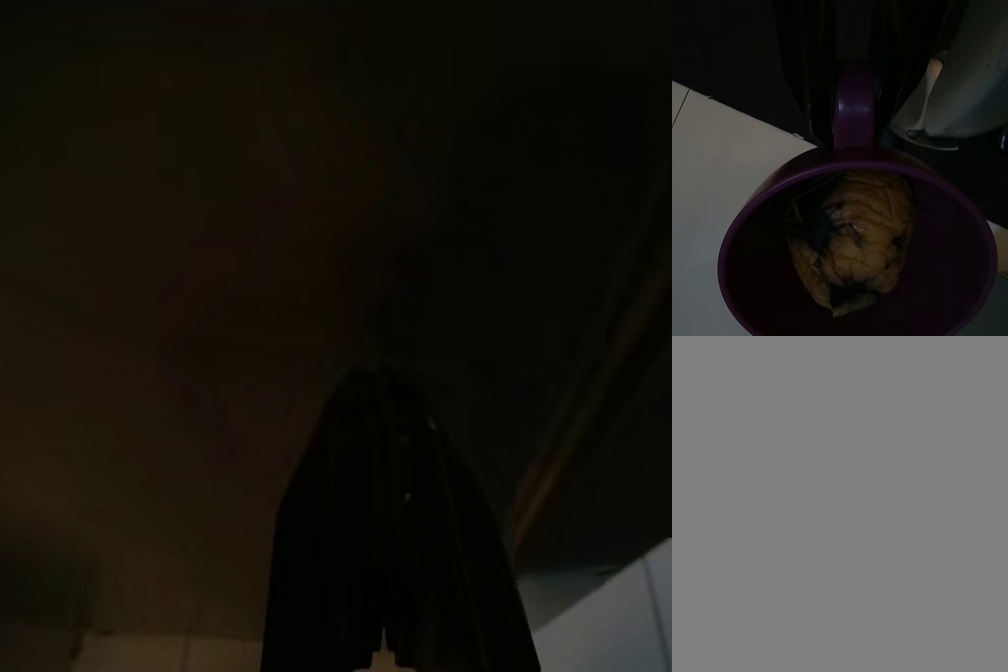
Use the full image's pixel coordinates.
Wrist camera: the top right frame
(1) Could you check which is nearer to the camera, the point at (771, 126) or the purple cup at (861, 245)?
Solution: purple cup at (861, 245)
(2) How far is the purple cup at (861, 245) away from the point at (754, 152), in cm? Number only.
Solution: 59.1
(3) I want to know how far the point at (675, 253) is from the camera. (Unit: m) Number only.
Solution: 0.644
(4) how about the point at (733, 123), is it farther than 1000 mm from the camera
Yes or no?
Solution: no
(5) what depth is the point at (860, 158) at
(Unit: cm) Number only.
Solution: 8.8
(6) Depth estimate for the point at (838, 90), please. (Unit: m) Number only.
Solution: 0.082
